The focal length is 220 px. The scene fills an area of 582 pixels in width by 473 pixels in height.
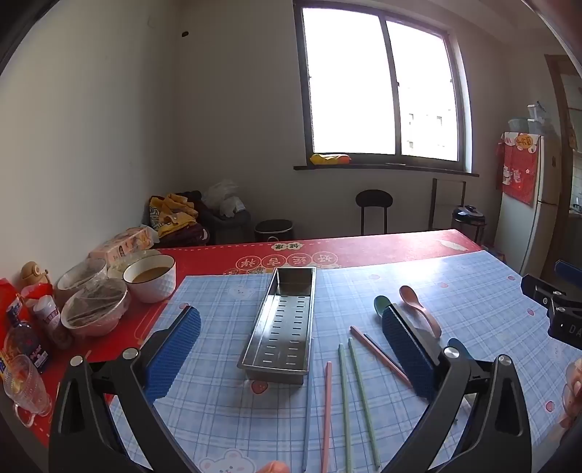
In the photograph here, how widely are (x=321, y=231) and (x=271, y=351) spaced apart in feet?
3.948

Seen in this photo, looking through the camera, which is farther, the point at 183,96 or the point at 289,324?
the point at 183,96

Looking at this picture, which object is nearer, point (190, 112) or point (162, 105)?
point (162, 105)

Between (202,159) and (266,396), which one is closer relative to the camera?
(266,396)

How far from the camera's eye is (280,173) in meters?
1.354

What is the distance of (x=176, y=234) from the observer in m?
0.860

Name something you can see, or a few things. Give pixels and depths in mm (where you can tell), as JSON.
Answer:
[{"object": "bottle", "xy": [22, 335]}, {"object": "steel perforated utensil tray", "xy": [280, 324], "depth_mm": 395}, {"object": "glass", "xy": [26, 382]}, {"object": "stool", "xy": [374, 198], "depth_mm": 1329}]

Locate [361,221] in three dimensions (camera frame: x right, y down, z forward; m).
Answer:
(0.473, -0.133, 1.411)

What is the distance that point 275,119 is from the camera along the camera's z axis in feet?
4.047

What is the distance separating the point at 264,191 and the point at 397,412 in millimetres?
1336

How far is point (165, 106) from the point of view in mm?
1037

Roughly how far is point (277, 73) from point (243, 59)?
0.815 ft

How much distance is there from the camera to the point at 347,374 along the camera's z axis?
0.279 metres

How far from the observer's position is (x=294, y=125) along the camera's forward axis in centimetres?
124.9

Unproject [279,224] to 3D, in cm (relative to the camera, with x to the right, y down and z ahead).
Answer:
(-6.2, -10.6, 136.5)

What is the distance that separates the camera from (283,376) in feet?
0.868

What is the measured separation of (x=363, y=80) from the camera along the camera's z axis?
123.3 centimetres

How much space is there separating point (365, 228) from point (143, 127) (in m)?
1.476
